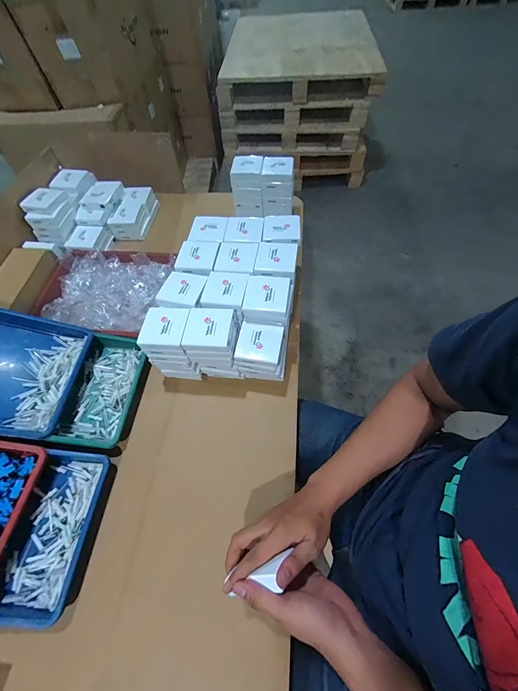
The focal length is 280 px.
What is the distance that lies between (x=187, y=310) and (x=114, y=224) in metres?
0.482

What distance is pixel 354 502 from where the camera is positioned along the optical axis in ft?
1.478

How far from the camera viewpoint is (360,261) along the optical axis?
179.6 cm

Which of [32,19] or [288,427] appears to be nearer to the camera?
[288,427]

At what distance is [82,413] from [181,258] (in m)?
0.388

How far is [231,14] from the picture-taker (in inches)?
74.10

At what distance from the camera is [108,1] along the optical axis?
3.428 feet

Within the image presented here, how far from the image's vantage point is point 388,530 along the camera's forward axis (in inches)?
15.43

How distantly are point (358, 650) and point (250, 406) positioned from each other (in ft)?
1.258

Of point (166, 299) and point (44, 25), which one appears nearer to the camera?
point (166, 299)

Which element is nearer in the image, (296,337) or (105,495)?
(105,495)

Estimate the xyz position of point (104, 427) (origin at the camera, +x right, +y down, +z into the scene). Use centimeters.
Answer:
(-31.6, 16.8, 57.5)

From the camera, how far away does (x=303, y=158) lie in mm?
2024

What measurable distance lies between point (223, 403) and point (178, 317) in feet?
0.682

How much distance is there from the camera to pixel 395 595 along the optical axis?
0.344 metres

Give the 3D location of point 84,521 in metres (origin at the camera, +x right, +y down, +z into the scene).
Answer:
(-0.308, 0.309, 0.496)

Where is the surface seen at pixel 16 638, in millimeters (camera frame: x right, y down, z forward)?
(-378, 456, 439)

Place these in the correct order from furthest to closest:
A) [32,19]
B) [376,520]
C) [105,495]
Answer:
1. [32,19]
2. [105,495]
3. [376,520]

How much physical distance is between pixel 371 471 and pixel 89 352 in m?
0.617

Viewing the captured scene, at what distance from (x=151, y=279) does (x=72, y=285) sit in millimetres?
215

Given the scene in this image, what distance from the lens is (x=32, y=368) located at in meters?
0.581

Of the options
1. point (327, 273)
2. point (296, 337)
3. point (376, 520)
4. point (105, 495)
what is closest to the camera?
point (376, 520)

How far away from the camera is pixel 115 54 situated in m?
1.167
